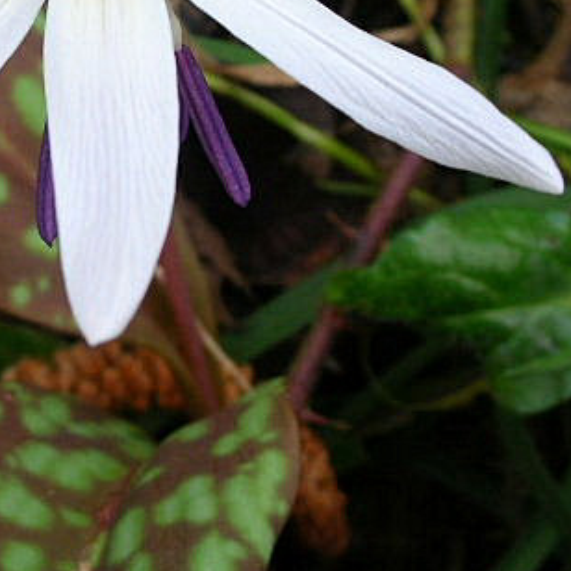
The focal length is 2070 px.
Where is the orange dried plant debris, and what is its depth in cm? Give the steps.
Pixel: (106, 377)
Endpoints: (12, 366), (180, 386)
Apparent span = √((180 − 12)² + (386 − 366)²) = 169 px
Real span ≈ 1.4 cm
Distance = focal length × real span ÷ apparent span = 2070 × 1.4 ÷ 169 = 17.1 cm
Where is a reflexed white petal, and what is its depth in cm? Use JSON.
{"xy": [110, 117], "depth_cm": 12.7}
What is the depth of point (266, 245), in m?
0.18
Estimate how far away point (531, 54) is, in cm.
18.4
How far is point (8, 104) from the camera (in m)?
0.16
